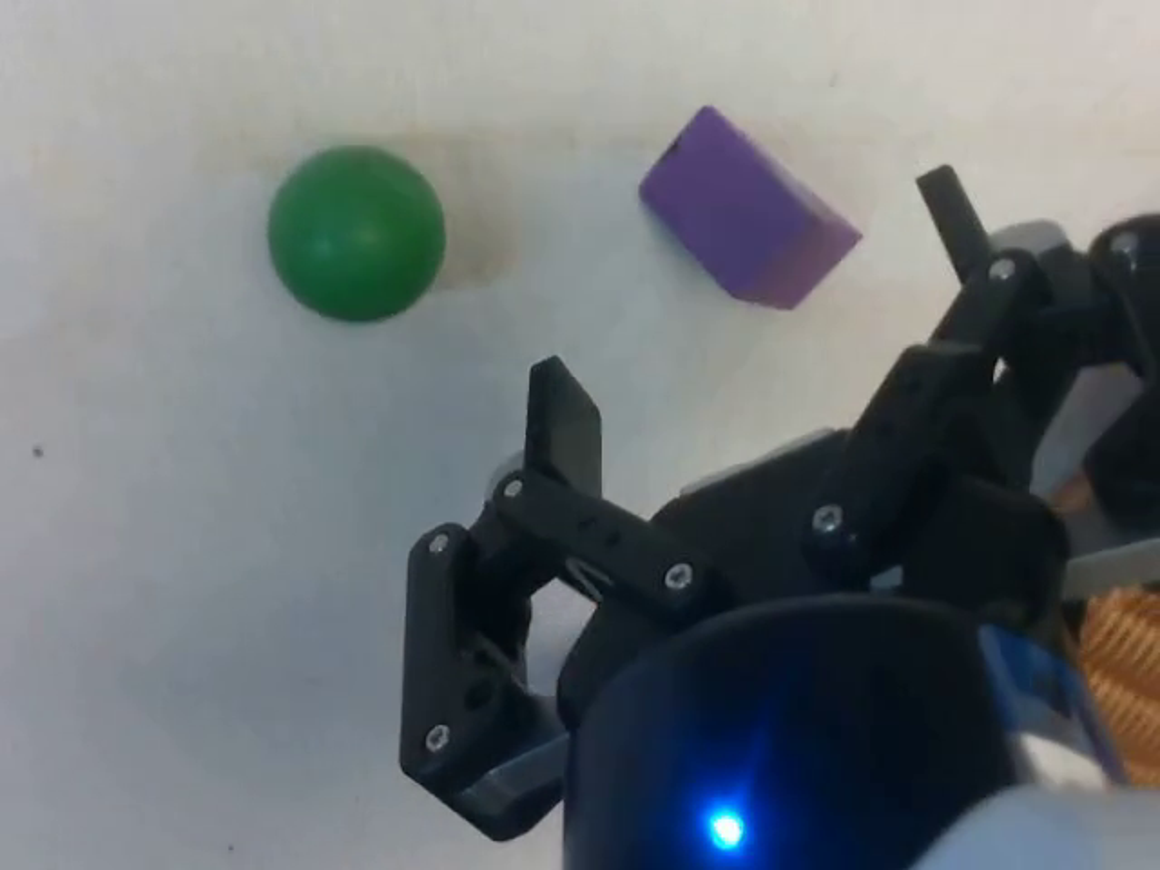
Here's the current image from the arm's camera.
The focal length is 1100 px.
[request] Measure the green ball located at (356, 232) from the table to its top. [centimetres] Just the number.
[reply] 4.1
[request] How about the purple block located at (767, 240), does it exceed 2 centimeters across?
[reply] Yes
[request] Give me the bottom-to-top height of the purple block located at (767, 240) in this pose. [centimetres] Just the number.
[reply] 3.3
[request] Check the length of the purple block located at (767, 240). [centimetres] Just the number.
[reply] 5.4
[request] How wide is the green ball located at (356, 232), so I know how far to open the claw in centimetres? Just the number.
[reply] 4.2
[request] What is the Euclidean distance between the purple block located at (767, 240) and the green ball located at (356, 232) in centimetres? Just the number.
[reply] 10.0
